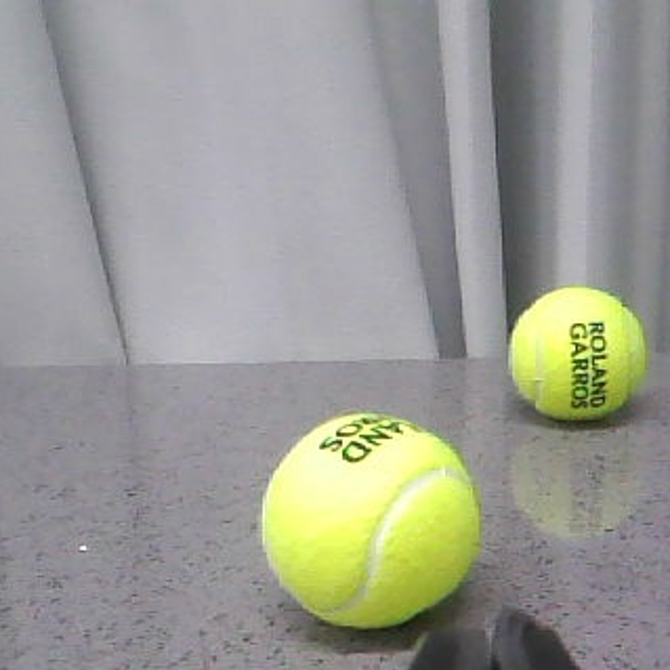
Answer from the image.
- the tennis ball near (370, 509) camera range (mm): 301
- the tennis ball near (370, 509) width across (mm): 66
